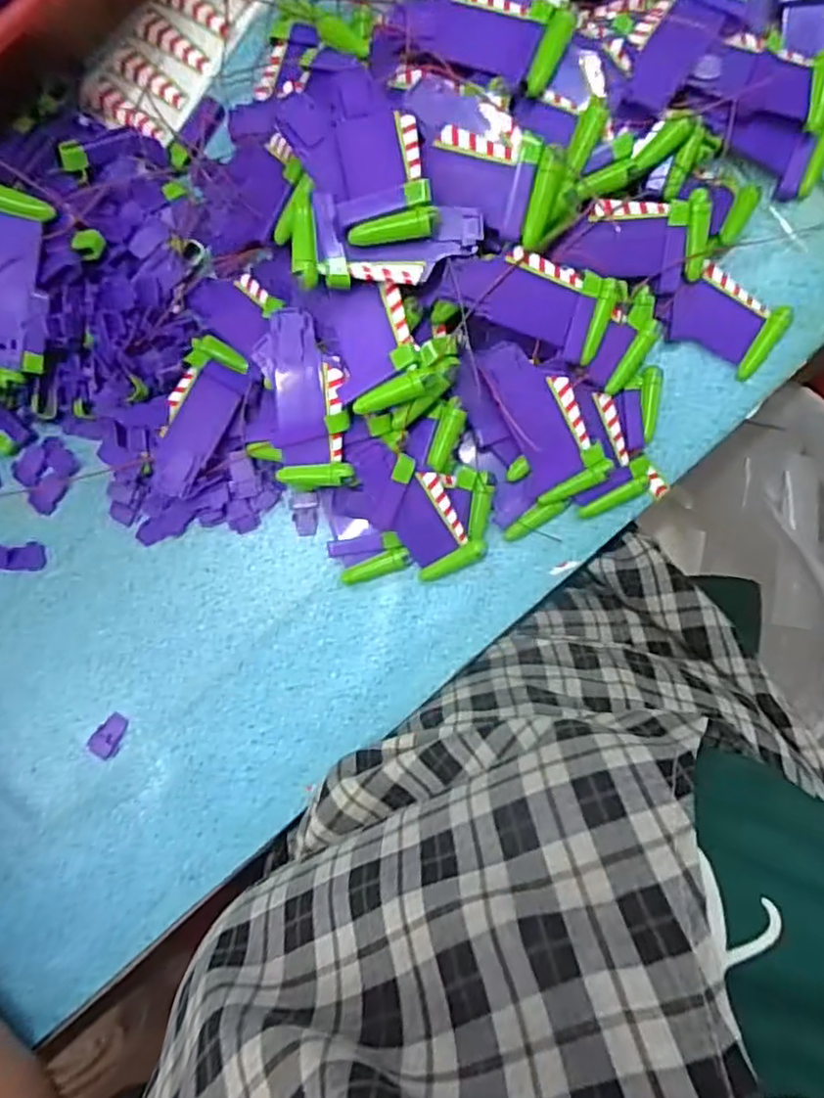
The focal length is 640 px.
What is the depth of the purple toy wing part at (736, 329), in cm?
36.0
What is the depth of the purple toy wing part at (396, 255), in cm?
30.7
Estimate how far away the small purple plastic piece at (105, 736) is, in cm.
38.9
